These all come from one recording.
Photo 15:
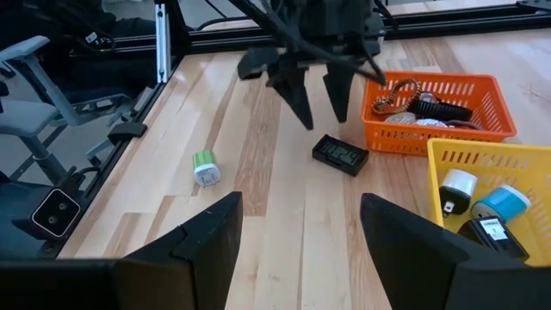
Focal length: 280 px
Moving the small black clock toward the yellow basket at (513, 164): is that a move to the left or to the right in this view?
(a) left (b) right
(b)
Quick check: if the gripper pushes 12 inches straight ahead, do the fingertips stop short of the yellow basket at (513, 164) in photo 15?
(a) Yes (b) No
(b)
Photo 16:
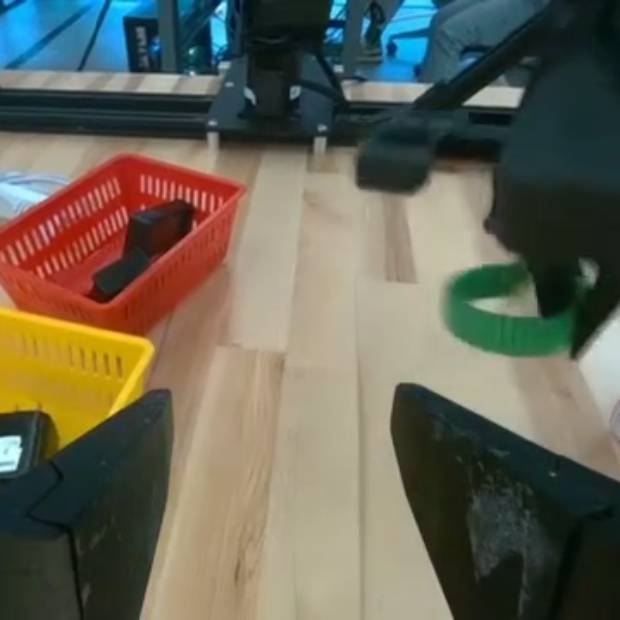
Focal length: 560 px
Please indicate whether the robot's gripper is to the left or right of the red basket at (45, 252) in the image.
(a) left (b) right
(b)
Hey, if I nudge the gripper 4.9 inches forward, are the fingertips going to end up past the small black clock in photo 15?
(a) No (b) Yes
(a)
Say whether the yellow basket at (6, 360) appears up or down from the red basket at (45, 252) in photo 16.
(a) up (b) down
(b)
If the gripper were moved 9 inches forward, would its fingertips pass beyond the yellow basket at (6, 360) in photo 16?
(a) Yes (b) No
(a)
